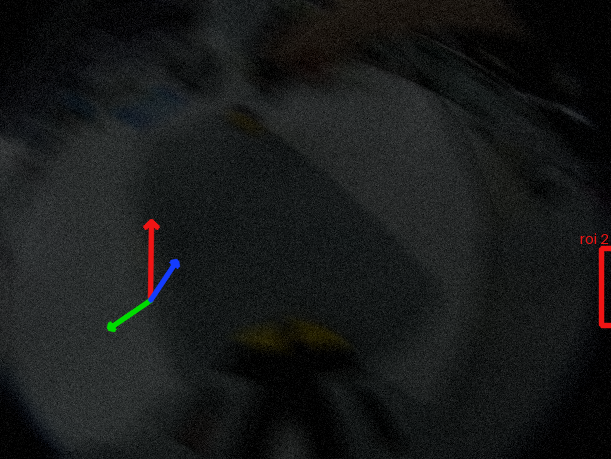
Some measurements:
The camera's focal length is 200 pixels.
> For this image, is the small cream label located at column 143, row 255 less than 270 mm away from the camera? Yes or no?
Yes
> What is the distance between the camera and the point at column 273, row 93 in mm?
187 mm
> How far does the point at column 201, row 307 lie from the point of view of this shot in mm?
109 mm
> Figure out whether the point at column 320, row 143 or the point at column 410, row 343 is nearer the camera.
The point at column 410, row 343
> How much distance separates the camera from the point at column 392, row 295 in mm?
116 mm
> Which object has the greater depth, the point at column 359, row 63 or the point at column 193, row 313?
The point at column 359, row 63
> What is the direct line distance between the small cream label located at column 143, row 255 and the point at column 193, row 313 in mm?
85 mm
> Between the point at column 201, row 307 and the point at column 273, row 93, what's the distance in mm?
219 mm
